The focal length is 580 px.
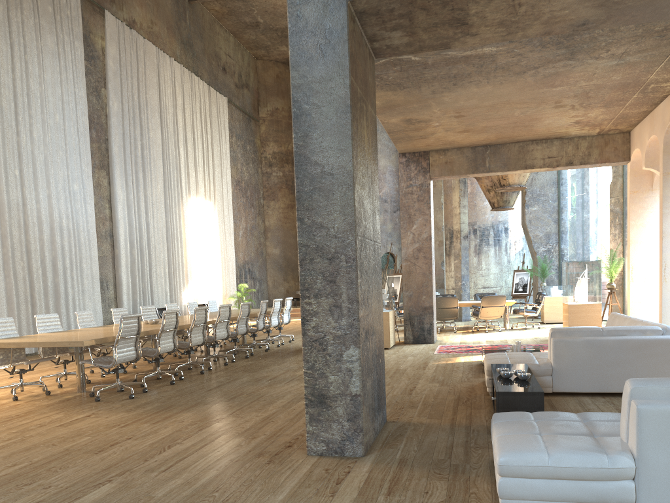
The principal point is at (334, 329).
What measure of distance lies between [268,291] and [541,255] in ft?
44.2

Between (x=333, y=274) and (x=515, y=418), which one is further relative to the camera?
(x=333, y=274)

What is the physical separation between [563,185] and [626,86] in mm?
18181

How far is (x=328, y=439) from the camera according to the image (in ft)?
14.2

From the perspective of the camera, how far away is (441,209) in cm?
1822

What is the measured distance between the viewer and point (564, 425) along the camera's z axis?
3.51 m

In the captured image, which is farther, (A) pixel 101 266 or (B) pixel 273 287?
(B) pixel 273 287

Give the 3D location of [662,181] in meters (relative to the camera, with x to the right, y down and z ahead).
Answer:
(5.03, -2.27, 8.82)

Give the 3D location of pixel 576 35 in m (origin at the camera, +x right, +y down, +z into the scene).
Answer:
(2.59, -3.16, 6.18)

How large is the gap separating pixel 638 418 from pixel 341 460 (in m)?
2.04

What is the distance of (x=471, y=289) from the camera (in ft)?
80.4

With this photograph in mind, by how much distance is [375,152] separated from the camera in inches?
199

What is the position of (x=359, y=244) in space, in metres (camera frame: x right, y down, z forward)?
(0.18, -0.63, 4.26)

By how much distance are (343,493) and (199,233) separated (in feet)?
57.8

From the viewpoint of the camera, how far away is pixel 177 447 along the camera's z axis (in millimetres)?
4734

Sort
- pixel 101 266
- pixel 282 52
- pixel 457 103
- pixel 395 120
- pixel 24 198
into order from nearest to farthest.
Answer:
pixel 457 103 < pixel 395 120 < pixel 24 198 < pixel 101 266 < pixel 282 52

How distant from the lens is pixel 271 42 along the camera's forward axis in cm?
2435

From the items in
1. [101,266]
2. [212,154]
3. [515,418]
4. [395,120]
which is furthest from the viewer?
[212,154]

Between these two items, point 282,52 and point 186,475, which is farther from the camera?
point 282,52

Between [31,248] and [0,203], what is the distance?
1115 millimetres

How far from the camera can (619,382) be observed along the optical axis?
598cm

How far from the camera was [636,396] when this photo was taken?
303cm

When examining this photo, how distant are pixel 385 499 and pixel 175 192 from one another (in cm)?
1678
